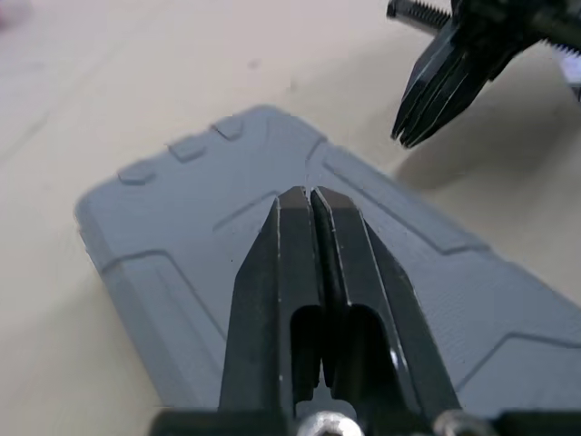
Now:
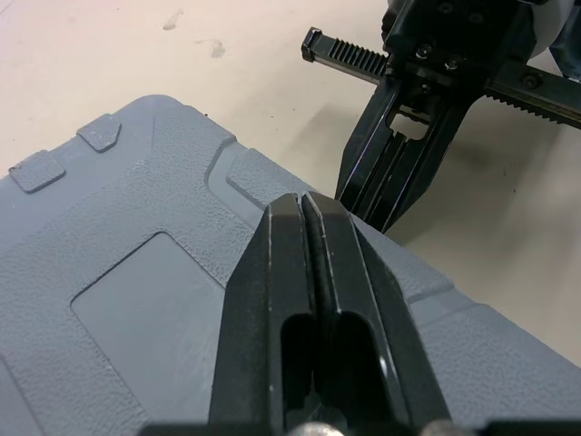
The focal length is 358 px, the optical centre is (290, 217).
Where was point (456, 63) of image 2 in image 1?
moved
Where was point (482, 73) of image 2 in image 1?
moved
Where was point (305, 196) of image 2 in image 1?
on the gripper
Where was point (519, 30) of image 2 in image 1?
moved
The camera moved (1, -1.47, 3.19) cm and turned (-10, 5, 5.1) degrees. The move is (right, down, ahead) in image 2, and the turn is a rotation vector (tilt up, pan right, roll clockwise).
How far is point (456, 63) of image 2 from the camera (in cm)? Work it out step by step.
In image 1: it moved, so can't triangulate
Depth by eye ~ 12.2 cm
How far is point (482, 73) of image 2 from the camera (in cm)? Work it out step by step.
In image 1: it moved, so can't triangulate
Depth by eye ~ 12.0 cm
